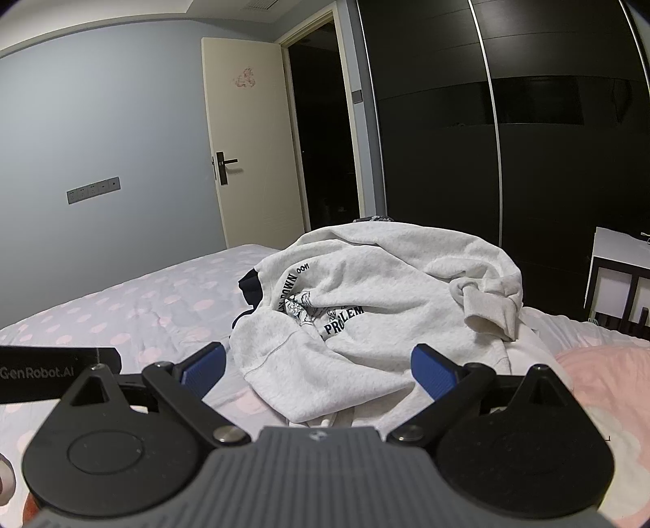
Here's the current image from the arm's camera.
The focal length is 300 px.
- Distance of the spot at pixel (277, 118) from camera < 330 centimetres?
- Yes
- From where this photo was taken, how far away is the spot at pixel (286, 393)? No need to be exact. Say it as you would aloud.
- Forty centimetres
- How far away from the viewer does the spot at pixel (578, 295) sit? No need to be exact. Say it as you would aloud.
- One hundred five centimetres
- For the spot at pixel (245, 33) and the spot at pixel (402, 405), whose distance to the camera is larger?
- The spot at pixel (245, 33)
